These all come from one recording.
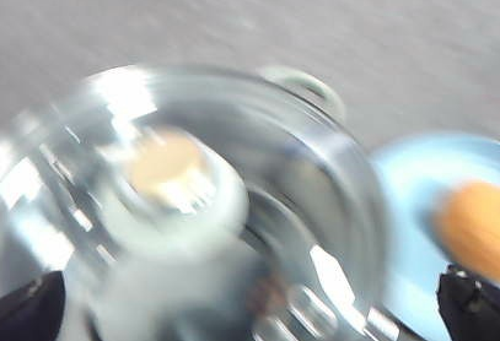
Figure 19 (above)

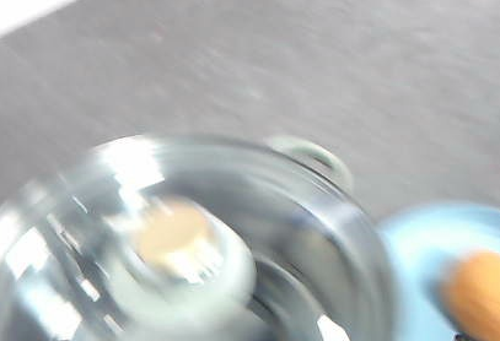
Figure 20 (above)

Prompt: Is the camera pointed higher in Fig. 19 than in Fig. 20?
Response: no

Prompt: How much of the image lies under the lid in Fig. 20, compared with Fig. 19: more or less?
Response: less

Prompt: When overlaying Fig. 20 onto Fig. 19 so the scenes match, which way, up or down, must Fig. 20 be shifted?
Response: up

